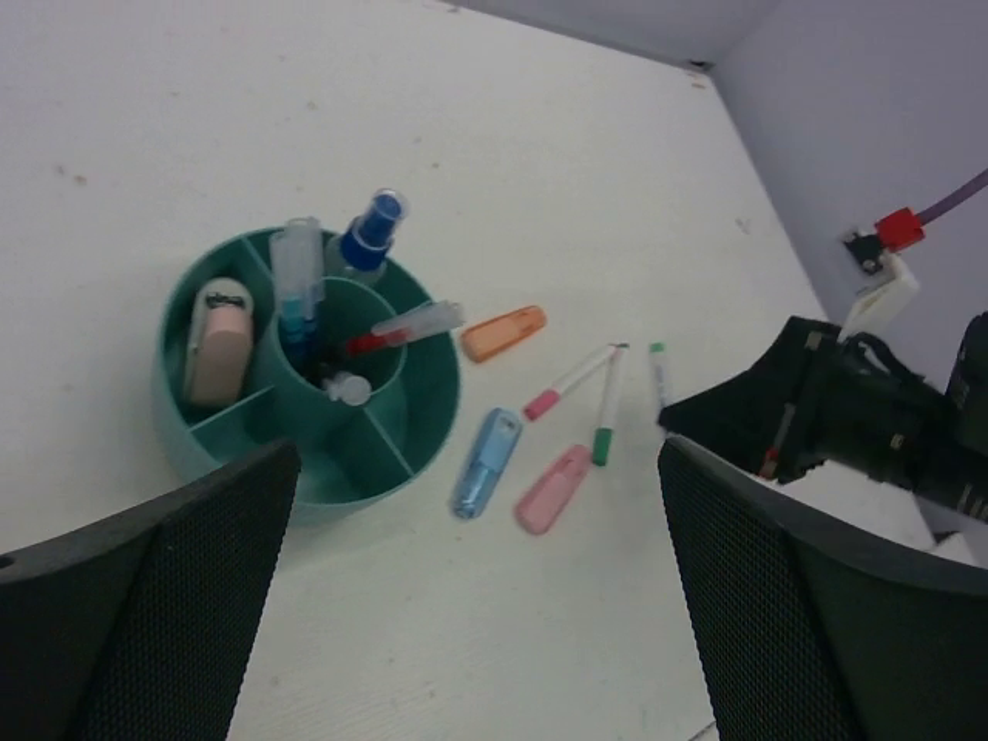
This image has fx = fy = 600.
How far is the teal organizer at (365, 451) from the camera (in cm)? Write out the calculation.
Physical size ~ 14.2 cm
Edges: (164, 314), (420, 470)
Size in the image = sqrt((420 - 164)**2 + (470 - 314)**2) = 300 px
Depth = focal length * physical size / size in the image = 600 * 14.2 / 300 = 28.4 cm
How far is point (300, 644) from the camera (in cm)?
32.6
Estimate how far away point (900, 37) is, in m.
0.722
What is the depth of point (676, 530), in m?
0.130
